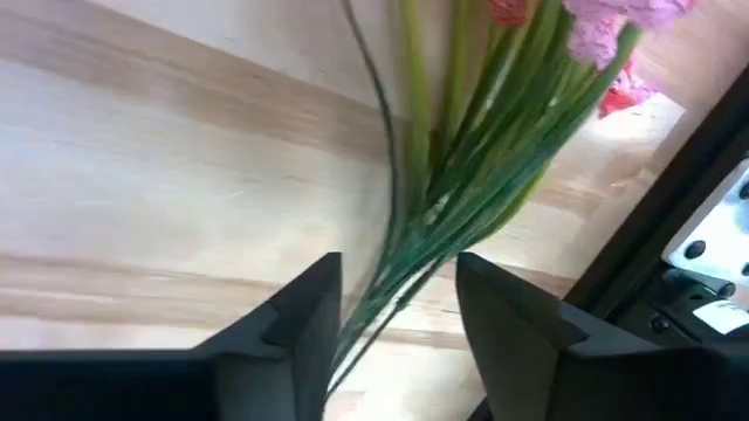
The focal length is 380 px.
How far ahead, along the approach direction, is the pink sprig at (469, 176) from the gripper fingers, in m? 0.030 m
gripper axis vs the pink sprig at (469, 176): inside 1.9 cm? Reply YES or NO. NO
